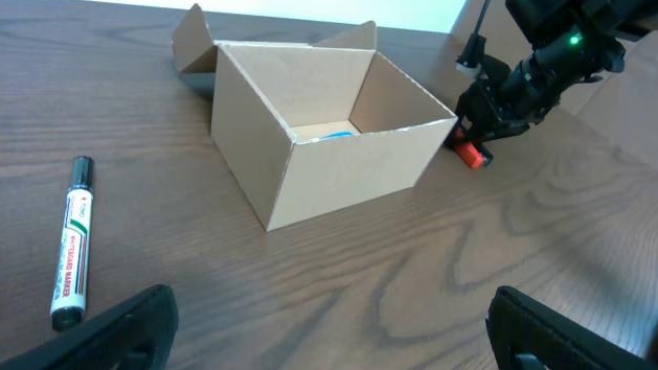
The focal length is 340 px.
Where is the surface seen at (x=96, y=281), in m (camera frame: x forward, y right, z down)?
(0.220, -0.151, 0.063)

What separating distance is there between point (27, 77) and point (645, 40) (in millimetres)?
1017

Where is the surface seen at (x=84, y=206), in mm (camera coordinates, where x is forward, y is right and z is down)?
(239, -173, 15)

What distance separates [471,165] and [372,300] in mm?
283

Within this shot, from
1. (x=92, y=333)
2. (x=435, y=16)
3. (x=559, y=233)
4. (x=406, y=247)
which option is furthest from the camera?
(x=435, y=16)

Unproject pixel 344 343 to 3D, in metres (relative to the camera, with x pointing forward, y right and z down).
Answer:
(0.241, 0.011, 0.113)

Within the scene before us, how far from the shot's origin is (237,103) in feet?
0.925

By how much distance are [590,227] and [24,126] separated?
65.2 cm

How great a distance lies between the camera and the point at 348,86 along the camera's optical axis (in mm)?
415

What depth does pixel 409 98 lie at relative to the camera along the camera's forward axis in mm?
374

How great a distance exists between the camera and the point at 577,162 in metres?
0.606

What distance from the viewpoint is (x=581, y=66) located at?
34.5 cm

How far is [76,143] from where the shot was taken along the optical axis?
294 millimetres

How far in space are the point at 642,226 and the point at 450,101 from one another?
351mm

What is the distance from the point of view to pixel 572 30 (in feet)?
1.125

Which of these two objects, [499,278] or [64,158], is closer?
[64,158]

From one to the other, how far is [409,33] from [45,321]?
88.8 cm

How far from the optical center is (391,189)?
37.1cm

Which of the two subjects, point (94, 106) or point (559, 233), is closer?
point (94, 106)

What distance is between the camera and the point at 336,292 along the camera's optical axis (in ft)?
0.882

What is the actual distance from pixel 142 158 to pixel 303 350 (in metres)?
0.216

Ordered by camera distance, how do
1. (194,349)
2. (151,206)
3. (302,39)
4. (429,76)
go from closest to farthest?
(194,349), (151,206), (302,39), (429,76)

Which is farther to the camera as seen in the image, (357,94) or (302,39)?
(302,39)
